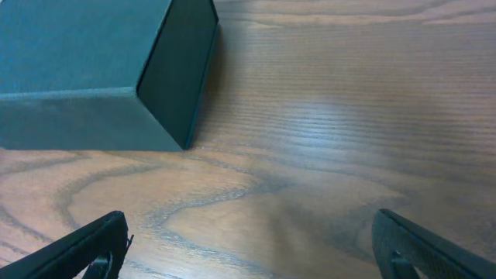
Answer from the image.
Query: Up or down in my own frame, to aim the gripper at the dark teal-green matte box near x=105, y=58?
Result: Go up.
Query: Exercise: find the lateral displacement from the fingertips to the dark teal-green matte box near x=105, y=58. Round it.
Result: Close to 4 inches left.
